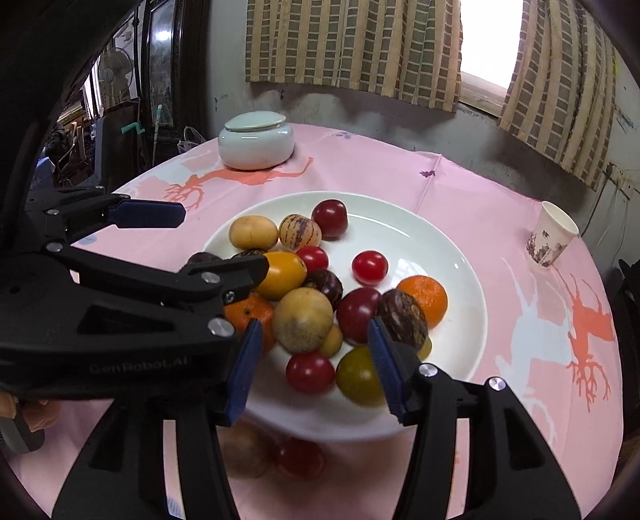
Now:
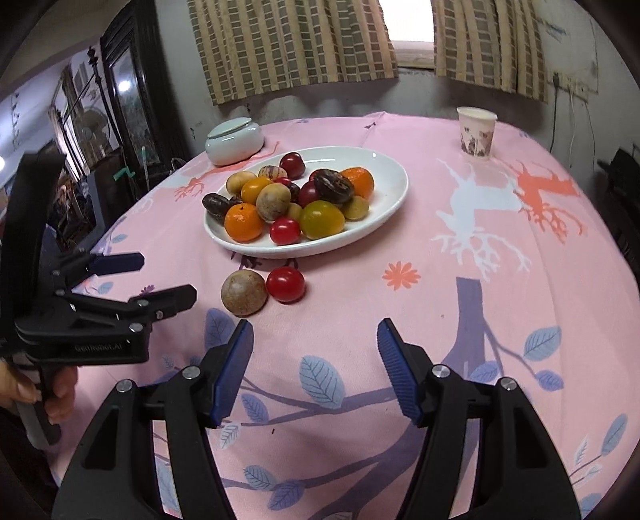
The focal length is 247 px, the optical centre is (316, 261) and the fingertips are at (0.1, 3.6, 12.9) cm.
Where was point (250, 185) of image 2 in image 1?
[270, 265]
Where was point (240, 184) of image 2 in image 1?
[251, 241]
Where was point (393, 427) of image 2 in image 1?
out of view
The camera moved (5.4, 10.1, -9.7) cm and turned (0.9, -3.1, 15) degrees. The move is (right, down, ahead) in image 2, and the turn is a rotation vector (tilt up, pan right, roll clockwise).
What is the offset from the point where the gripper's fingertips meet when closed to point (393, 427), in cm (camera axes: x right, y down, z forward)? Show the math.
In image 1: out of view, so can't triangulate
Depth by eye ~ 12.3 cm
Right of the camera ~ 4.8 cm
Down from the camera ~ 10.4 cm
From the fingertips = (right, down, depth) - fingertips = (4.8, 10.4, 12.3) - (0.1, 3.6, 12.9) = (4.7, 6.8, -0.6) cm
Would the fingertips close on that exact spot? no
